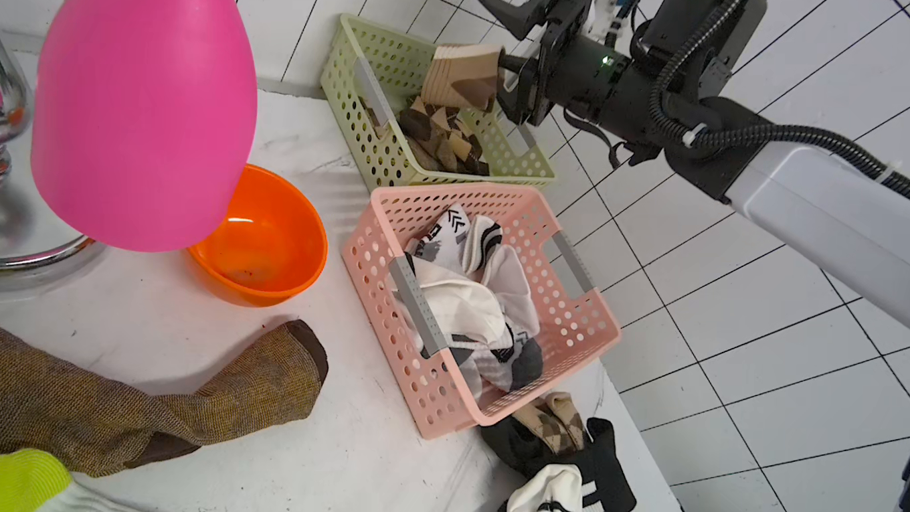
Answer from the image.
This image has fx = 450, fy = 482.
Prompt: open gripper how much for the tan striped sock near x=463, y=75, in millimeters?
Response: 87 millimeters

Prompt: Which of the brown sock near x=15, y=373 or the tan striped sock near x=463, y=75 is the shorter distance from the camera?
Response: The brown sock is closer.

